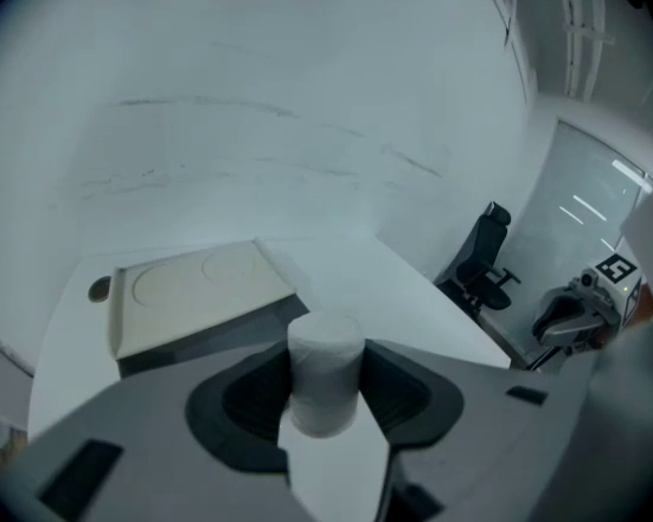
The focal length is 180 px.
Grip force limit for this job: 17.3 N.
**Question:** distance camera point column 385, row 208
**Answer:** 0.615 m

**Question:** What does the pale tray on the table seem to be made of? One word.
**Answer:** Plastic

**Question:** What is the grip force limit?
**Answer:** The grip force limit is 17.3 N.

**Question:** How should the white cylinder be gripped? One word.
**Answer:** Gently

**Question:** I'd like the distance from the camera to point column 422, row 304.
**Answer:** 0.424 m

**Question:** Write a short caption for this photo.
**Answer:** A gripper with dark fingers holds a white cylinder near a white table with a pale tray on it.

